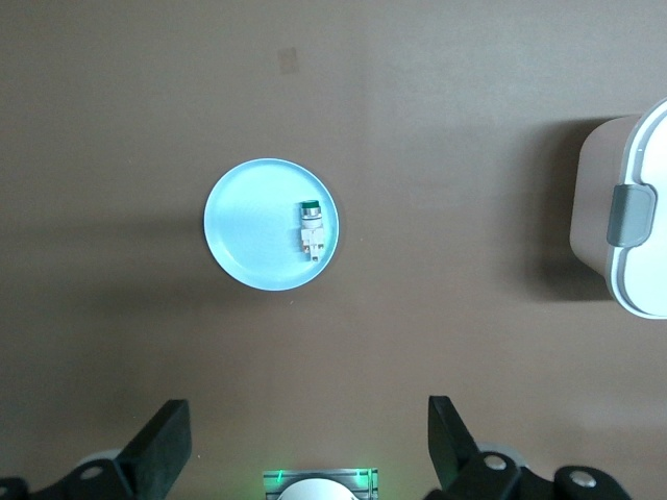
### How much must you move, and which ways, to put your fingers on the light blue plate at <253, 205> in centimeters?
Head 10.5 cm left, 9.4 cm up and 40.4 cm forward.

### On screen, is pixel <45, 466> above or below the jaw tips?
Pixel <45, 466> appears below the jaw tips in the shot.

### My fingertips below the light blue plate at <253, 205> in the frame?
Yes.

